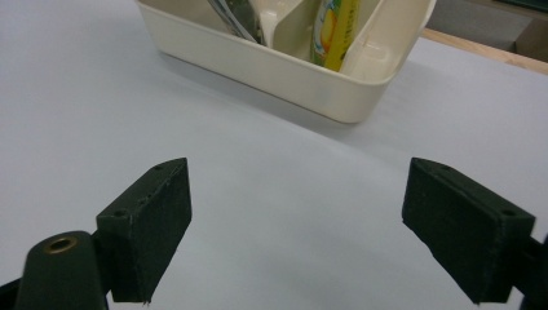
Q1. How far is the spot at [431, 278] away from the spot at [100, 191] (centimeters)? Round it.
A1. 21 cm

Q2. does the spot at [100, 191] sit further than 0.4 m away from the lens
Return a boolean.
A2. false

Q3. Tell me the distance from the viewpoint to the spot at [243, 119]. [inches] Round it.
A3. 9 in

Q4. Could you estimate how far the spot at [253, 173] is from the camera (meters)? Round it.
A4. 0.19 m

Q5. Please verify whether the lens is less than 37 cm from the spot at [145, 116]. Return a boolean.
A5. true

